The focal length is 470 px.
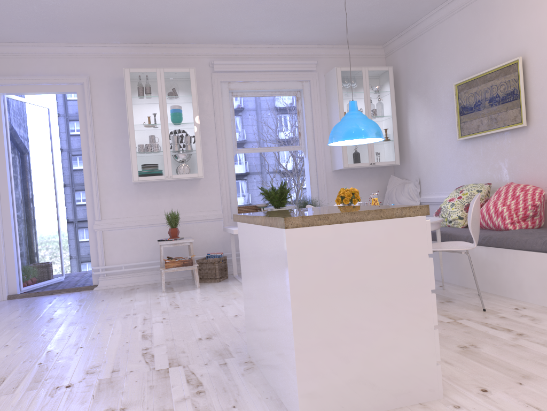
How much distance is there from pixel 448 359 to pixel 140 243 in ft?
13.9

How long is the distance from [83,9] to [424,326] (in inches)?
174

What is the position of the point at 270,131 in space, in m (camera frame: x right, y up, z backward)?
(-0.05, 1.00, -6.43)

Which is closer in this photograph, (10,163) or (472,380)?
(472,380)

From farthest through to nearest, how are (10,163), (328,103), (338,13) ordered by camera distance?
(328,103)
(10,163)
(338,13)

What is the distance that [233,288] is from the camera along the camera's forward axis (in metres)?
5.04

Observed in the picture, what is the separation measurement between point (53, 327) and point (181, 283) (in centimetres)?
186

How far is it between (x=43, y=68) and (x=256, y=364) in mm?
4635

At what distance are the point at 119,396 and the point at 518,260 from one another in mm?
2950

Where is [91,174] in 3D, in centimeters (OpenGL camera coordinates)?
(-219, 38, -569)

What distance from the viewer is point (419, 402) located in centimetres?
202

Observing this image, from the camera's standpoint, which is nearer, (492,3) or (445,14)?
(492,3)

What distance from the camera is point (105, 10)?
4763mm

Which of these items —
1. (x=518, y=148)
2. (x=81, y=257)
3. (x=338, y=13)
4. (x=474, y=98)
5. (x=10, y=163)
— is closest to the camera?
(x=518, y=148)

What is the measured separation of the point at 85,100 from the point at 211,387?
4.39 m

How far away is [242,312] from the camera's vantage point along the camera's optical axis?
12.9 feet

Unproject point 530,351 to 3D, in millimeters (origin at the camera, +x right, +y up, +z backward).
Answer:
(1370, -780, -2528)

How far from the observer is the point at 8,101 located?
5.76 m

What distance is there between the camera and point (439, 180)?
5722mm

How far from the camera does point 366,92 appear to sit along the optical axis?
621 cm

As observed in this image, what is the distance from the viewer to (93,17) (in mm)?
4911

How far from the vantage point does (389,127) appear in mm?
6290

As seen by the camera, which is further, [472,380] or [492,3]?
[492,3]
